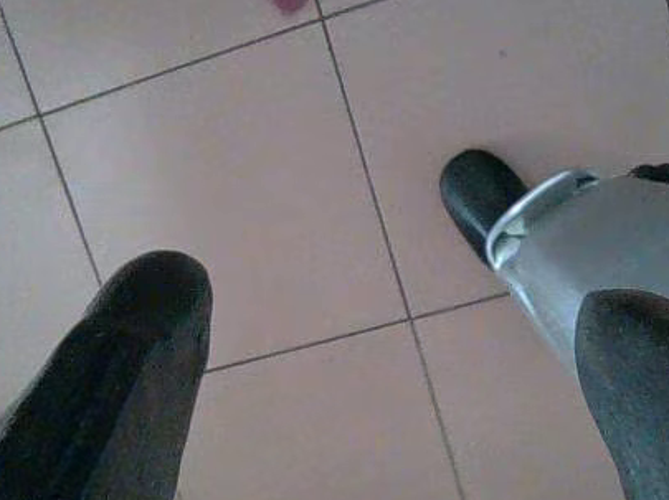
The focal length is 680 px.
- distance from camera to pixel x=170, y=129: 645 millimetres.
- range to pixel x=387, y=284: 655 millimetres.
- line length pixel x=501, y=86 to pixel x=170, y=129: 310 millimetres.
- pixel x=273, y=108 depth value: 628 millimetres.
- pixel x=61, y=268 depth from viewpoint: 693 millimetres.
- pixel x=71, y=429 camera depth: 62 millimetres.
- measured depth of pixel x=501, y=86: 594 millimetres.
